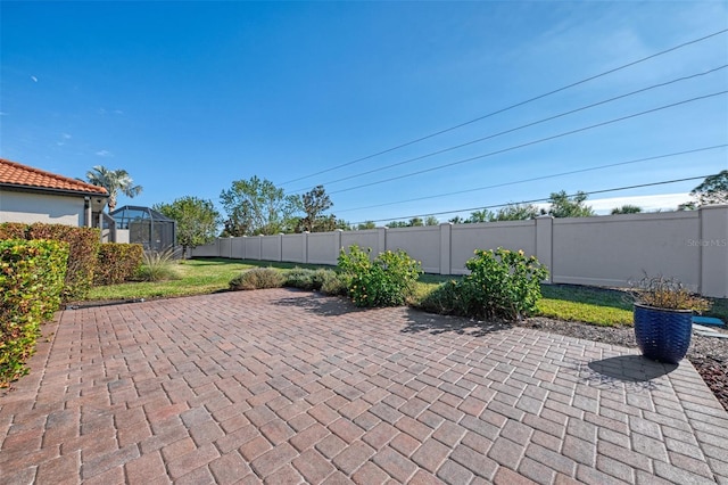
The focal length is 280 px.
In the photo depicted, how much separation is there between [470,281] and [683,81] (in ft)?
41.7

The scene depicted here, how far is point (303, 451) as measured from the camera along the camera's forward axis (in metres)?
1.81

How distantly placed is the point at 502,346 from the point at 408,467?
259cm

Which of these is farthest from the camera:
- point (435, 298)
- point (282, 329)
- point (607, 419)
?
point (435, 298)

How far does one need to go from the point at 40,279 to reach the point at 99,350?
114cm

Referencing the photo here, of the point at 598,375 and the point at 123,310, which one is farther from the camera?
the point at 123,310

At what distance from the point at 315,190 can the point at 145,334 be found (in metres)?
27.1

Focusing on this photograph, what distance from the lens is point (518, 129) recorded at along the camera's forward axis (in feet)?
48.8

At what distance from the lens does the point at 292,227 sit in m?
30.8

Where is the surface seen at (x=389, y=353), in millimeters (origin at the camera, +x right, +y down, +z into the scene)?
(320, 1386, 3518)

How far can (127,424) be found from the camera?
210 cm

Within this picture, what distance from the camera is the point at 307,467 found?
5.47 ft

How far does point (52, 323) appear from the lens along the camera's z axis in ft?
16.0

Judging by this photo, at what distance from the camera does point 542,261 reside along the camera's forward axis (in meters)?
9.27

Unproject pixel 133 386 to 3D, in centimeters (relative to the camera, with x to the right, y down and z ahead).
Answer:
(-220, 137, 268)

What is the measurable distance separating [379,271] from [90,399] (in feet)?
15.3

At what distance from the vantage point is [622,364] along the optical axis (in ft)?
10.4

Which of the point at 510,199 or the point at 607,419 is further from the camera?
the point at 510,199

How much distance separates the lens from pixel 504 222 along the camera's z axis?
1024 centimetres

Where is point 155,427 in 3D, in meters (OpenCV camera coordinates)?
(-1.52, 1.35, 2.05)

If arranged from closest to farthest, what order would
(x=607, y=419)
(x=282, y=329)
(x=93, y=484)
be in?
(x=93, y=484), (x=607, y=419), (x=282, y=329)

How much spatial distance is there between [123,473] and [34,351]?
3.00 meters

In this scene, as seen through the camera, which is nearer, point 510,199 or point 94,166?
point 510,199
